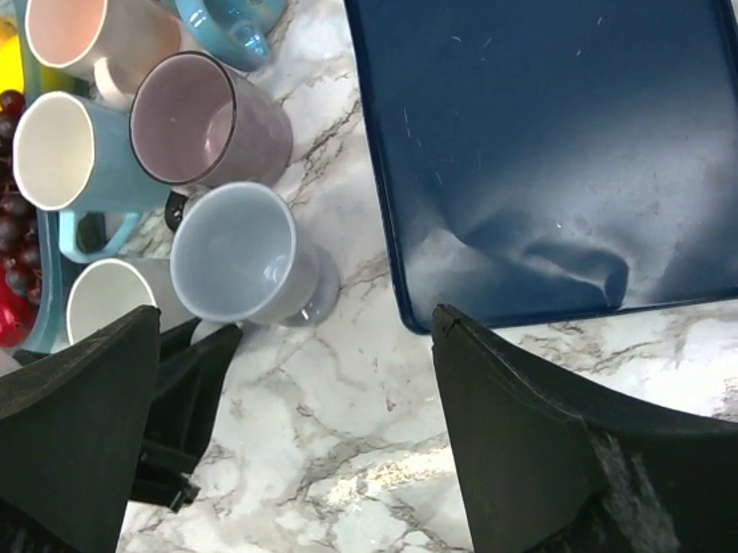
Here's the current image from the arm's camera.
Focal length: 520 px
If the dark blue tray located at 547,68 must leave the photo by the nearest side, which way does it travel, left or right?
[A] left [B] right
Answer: [B] right
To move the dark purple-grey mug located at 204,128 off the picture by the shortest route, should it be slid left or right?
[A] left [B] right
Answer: [A] left
